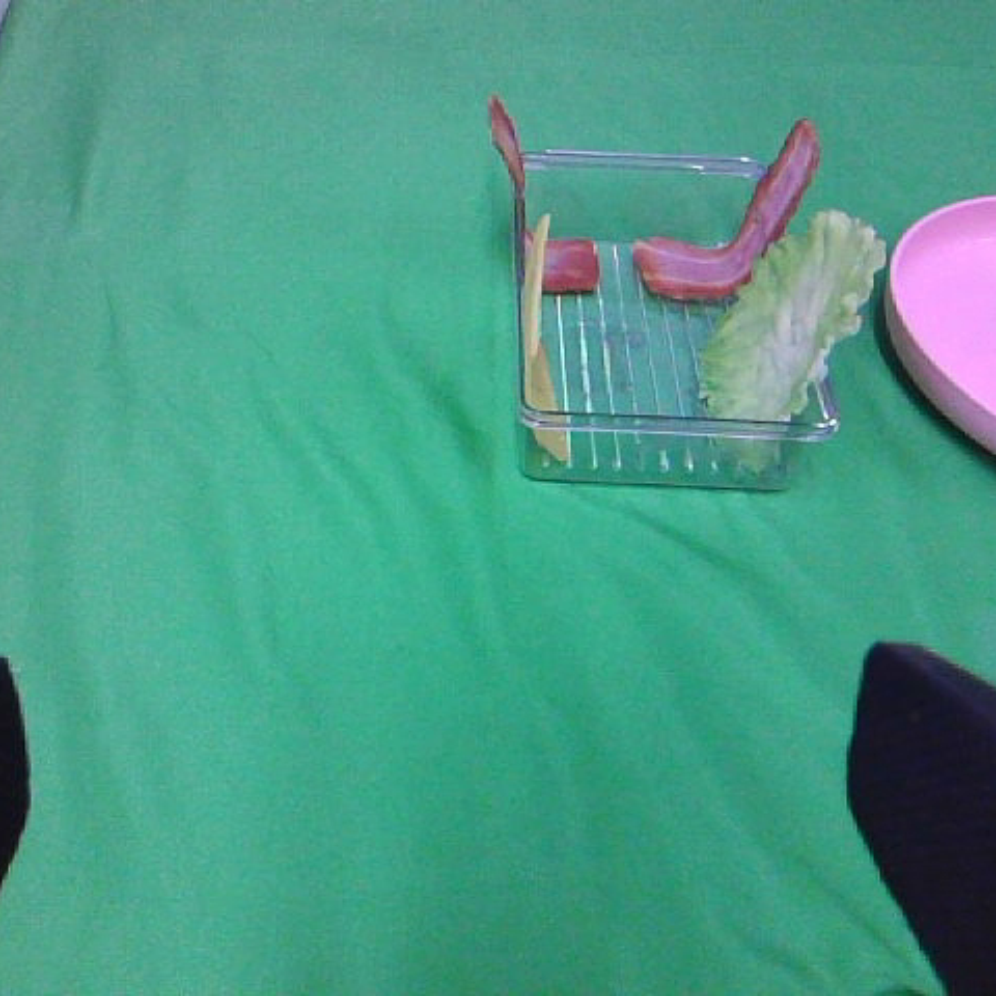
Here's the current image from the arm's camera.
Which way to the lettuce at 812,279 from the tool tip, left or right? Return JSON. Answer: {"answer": "right"}
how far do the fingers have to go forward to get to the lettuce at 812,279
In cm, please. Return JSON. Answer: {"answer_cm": 34.6}
